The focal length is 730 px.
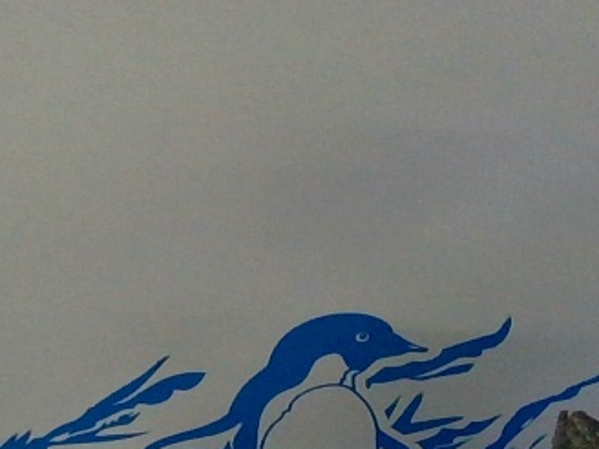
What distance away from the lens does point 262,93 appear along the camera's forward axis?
197 millimetres

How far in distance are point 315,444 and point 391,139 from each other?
0.370 feet

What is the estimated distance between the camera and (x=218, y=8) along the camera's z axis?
18.7cm

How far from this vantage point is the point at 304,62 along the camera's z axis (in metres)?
0.19

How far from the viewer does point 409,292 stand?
0.23 m

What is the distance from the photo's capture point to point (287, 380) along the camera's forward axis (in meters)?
0.24

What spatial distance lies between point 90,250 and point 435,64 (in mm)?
110

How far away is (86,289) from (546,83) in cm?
14.2

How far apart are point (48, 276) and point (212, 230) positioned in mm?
54

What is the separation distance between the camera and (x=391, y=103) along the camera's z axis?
200mm

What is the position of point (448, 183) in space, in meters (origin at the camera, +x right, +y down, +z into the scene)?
(0.041, -0.011, 0.211)

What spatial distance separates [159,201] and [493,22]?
99mm

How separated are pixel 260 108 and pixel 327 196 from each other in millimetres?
32

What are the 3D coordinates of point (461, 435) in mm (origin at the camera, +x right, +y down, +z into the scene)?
(55, 73, 255)

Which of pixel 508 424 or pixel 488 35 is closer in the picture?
pixel 488 35

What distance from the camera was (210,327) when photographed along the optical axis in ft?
0.75

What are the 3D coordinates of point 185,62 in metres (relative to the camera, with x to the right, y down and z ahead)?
(-0.030, -0.042, 0.192)

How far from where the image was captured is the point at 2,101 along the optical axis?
0.19 metres

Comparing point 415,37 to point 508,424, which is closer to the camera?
point 415,37

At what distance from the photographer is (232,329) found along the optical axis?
230mm
